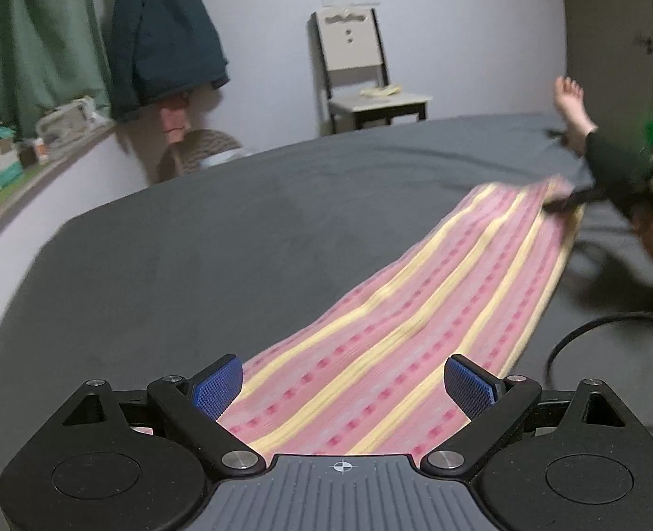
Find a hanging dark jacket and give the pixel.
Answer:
(164, 42)

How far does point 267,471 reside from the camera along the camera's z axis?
0.06 metres

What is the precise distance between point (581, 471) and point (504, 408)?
32mm

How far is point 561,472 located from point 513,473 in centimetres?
1.0

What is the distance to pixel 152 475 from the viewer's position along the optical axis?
5.0cm

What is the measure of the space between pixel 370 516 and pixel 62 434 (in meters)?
0.07

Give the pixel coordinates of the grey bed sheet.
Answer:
[201, 240]

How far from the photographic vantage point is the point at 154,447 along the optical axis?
0.195 feet

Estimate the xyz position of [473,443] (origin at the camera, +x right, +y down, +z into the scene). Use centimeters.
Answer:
(3.2, 3.8, 6.4)

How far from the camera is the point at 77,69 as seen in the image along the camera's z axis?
0.93m

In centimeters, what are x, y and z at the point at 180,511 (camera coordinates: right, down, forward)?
(-2.4, 3.9, 4.2)

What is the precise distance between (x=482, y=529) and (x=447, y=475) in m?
0.02

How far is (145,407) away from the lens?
0.285 feet

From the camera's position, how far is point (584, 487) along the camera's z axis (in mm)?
41

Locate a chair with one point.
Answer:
(360, 50)

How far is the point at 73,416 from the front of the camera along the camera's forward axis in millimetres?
71

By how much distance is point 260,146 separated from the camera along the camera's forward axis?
1879 mm

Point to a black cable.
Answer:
(571,336)
